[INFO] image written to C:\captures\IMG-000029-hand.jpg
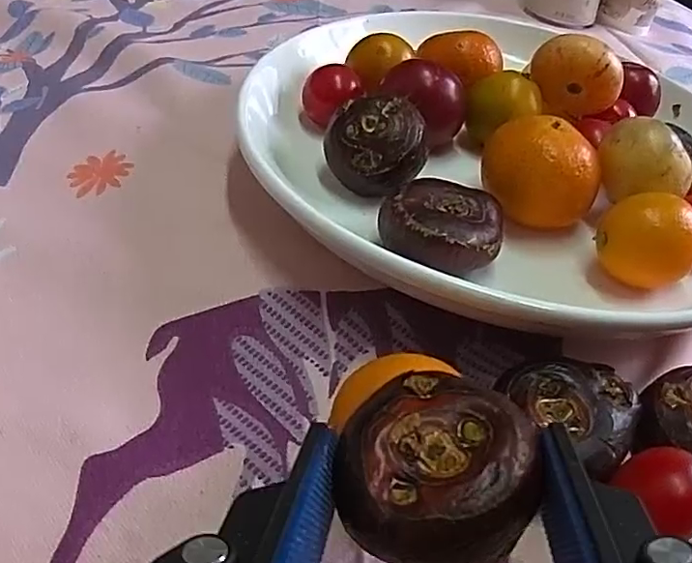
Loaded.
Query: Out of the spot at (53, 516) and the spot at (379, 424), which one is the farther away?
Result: the spot at (53, 516)
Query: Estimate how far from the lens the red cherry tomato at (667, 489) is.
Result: 0.12 m
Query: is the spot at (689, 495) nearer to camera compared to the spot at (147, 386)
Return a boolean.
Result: true
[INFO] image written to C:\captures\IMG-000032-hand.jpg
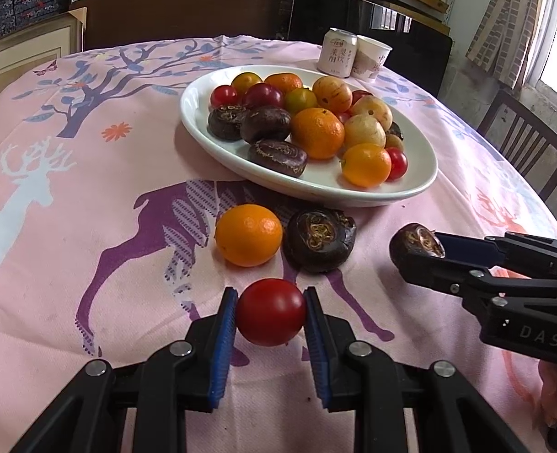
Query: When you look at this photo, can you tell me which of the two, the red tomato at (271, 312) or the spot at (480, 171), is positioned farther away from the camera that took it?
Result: the spot at (480, 171)
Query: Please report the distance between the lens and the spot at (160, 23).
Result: 0.84 m
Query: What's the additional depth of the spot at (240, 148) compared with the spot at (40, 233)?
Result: 0.09 m
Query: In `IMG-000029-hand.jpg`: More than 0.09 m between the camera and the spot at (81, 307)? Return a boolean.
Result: true
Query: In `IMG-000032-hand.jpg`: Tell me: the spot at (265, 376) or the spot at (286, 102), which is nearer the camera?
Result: the spot at (265, 376)
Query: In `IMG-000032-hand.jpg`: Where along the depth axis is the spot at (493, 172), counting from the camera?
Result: 0.33 m
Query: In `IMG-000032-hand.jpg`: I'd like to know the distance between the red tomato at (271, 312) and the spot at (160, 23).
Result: 1.22 m
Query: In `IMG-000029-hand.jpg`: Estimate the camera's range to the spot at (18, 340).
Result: 0.18 m
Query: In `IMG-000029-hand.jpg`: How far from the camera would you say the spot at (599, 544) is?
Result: 0.08 m
